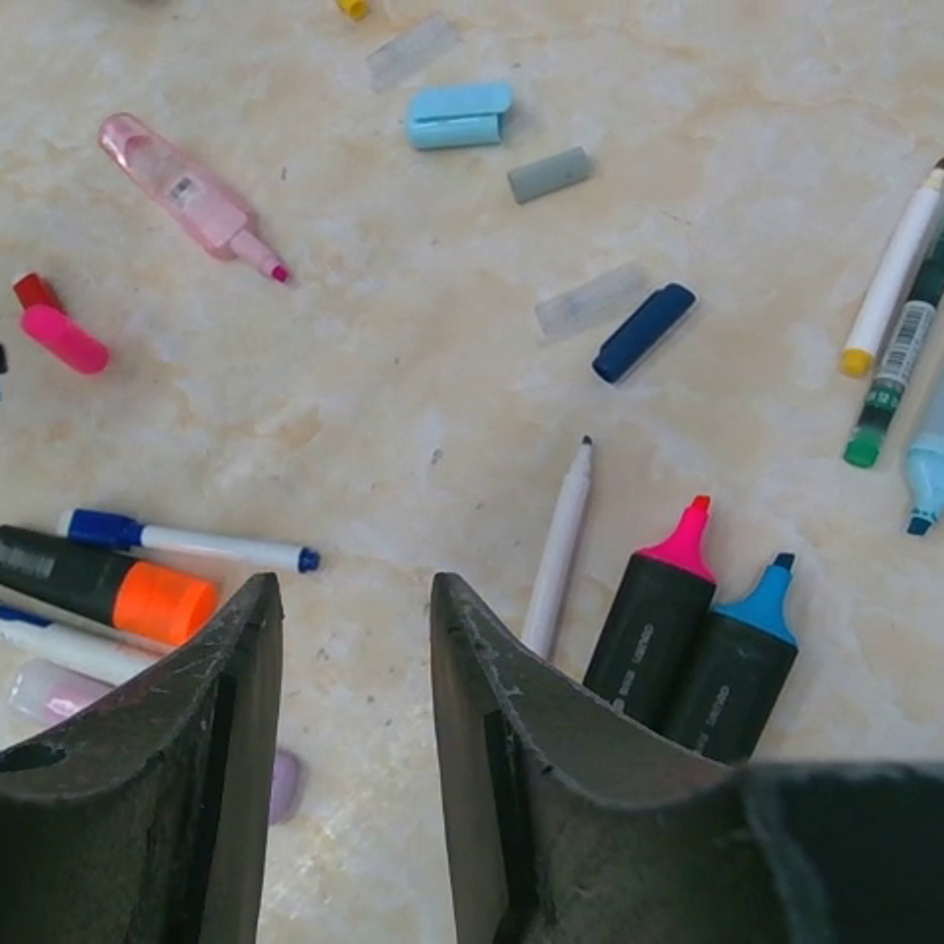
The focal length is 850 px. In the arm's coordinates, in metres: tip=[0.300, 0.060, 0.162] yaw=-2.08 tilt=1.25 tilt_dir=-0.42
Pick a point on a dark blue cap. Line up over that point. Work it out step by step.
Dark blue cap: at (632, 343)
Where the gripper would land: (479, 699)
Offset right in the image ≈ 0.062 m
Offset up in the image ≈ 0.119 m
Image right, in the arm's axes = (cos(yaw), sin(yaw)) = (cos(-2.08), sin(-2.08)) = (-0.487, -0.873)
Image up, in the arm's axes = (-sin(yaw), cos(yaw)) = (0.873, -0.487)
Move = offset right · image right + offset up · image up = 0.062 · (-0.487, -0.873) + 0.119 · (0.873, -0.487) = (0.074, -0.112) m
Target = tip + move = (0.300, 0.060) + (0.074, -0.112) = (0.374, -0.052) m
Distance to move = √(0.074² + (-0.112)²) = 0.134 m
Lined up before the move (within 0.02 m)? 0.134 ≥ 0.02, so no
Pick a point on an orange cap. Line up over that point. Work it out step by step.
Orange cap: at (168, 600)
Where the gripper would land: (479, 699)
Offset right in the image ≈ -0.111 m
Offset up in the image ≈ 0.037 m
Image right, in the arm's axes = (cos(yaw), sin(yaw)) = (cos(-2.08), sin(-2.08)) = (-0.487, -0.873)
Image up, in the arm's axes = (-sin(yaw), cos(yaw)) = (0.873, -0.487)
Move = offset right · image right + offset up · image up = -0.111 · (-0.487, -0.873) + 0.037 · (0.873, -0.487) = (0.086, 0.079) m
Target = tip + move = (0.300, 0.060) + (0.086, 0.079) = (0.386, 0.139) m
Distance to move = √(0.086² + 0.079²) = 0.117 m
Lined up before the move (within 0.02 m)? 0.117 ≥ 0.02, so no
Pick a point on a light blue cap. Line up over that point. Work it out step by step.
Light blue cap: at (457, 113)
Where the gripper would land: (479, 699)
Offset right in the image ≈ 0.004 m
Offset up in the image ≈ 0.230 m
Image right, in the arm's axes = (cos(yaw), sin(yaw)) = (cos(-2.08), sin(-2.08)) = (-0.487, -0.873)
Image up, in the arm's axes = (-sin(yaw), cos(yaw)) = (0.873, -0.487)
Move = offset right · image right + offset up · image up = 0.004 · (-0.487, -0.873) + 0.230 · (0.873, -0.487) = (0.199, -0.116) m
Target = tip + move = (0.300, 0.060) + (0.199, -0.116) = (0.499, -0.056) m
Distance to move = √(0.199² + (-0.116)²) = 0.230 m
Lined up before the move (within 0.02 m)? 0.230 ≥ 0.02, so no
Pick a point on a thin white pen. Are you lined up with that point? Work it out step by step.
Thin white pen: at (897, 264)
Where the gripper would land: (479, 699)
Offset right in the image ≈ 0.151 m
Offset up in the image ≈ 0.136 m
Image right, in the arm's axes = (cos(yaw), sin(yaw)) = (cos(-2.08), sin(-2.08)) = (-0.487, -0.873)
Image up, in the arm's axes = (-sin(yaw), cos(yaw)) = (0.873, -0.487)
Move = offset right · image right + offset up · image up = 0.151 · (-0.487, -0.873) + 0.136 · (0.873, -0.487) = (0.045, -0.198) m
Target = tip + move = (0.300, 0.060) + (0.045, -0.198) = (0.345, -0.138) m
Distance to move = √(0.045² + (-0.198)²) = 0.203 m
Lined up (within 0.02 m)? 0.203 ≥ 0.02, so no
